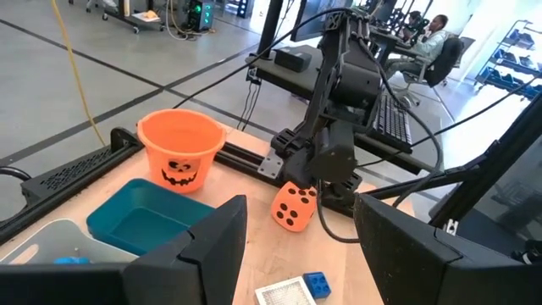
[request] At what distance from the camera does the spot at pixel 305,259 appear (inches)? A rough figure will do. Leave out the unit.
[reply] 21
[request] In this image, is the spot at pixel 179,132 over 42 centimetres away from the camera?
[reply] yes
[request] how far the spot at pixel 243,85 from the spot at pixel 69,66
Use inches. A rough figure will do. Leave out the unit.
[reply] 68
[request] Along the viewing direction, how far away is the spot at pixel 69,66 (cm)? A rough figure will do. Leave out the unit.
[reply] 253
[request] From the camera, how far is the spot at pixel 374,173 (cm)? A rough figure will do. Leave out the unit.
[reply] 240
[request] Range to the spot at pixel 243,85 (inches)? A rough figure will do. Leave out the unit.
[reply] 129
